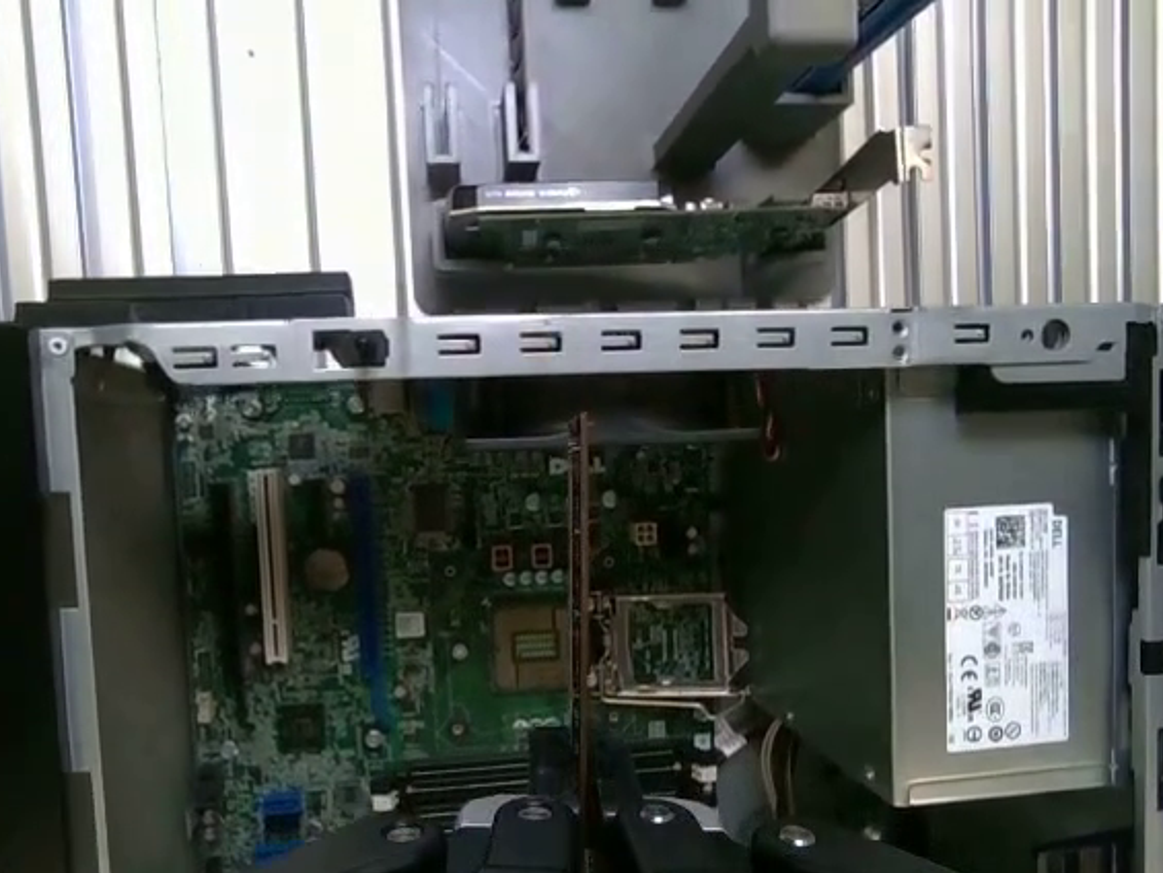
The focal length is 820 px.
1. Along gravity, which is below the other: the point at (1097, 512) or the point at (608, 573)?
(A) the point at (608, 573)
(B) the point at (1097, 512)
A
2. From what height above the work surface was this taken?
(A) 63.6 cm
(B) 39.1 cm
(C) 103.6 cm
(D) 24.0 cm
B
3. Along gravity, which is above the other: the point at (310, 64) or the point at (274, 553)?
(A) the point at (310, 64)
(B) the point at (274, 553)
B
